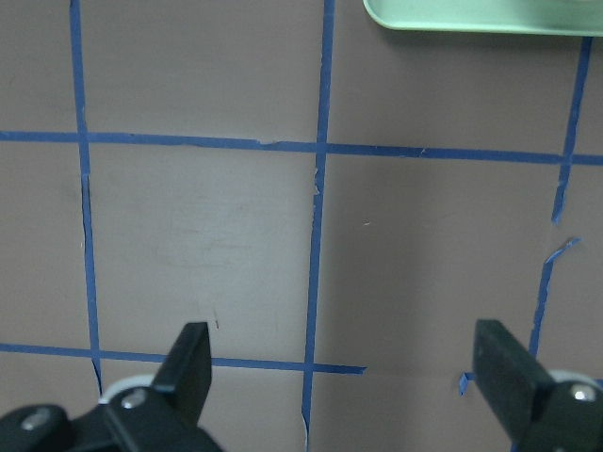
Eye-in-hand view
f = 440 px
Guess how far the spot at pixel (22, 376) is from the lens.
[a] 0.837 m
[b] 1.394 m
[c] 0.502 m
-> c
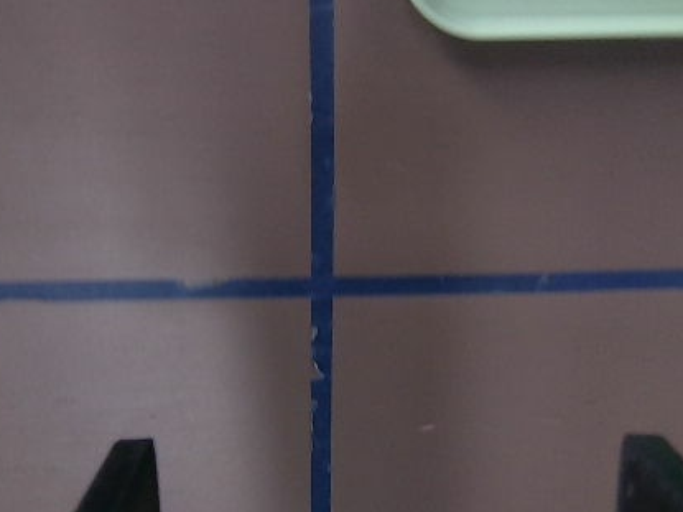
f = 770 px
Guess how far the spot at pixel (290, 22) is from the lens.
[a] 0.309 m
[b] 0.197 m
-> a
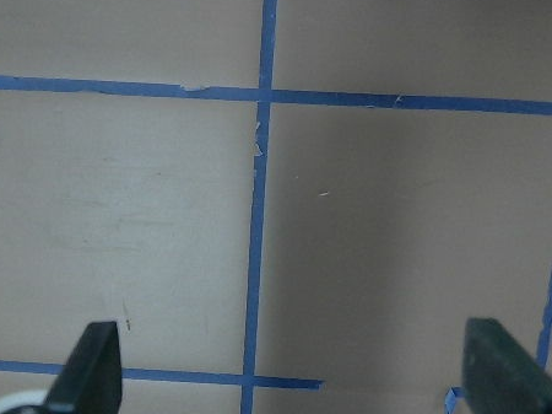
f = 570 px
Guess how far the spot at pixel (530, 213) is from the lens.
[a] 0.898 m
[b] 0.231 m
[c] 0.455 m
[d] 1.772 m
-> c
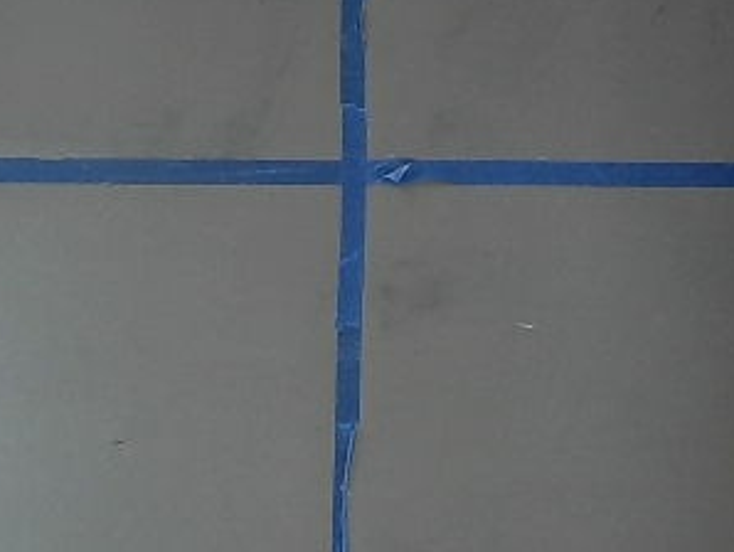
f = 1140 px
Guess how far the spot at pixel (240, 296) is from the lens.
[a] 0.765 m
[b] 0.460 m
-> b
